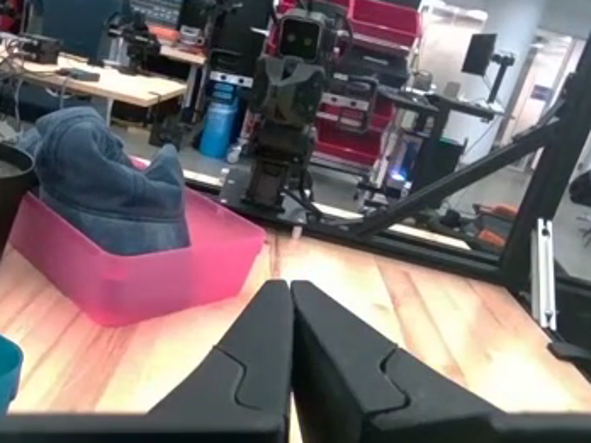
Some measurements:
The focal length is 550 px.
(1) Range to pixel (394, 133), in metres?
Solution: 4.462 m
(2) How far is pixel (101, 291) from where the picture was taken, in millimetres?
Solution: 420 mm
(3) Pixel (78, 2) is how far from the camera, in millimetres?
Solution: 2817 mm
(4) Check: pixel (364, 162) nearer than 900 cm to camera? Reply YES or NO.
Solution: YES
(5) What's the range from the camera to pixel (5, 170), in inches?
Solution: 17.8 in
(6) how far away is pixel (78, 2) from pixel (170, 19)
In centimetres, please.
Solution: 189.5 cm
